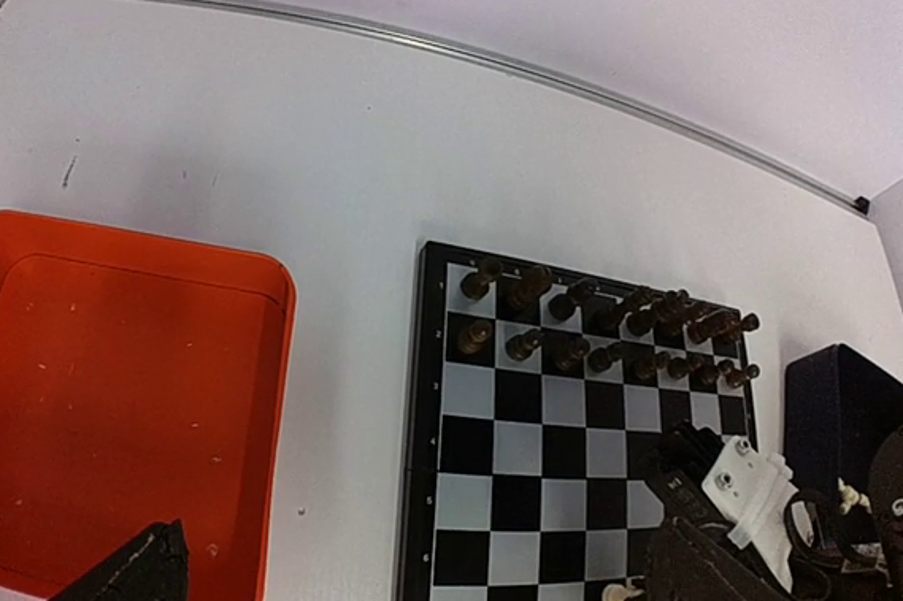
fingertips to the board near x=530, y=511 ... 8.6 in
tool tip to the orange tray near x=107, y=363 along axis ... 6.3 in
gripper lateral delta to the orange tray ... left: 6.9 in
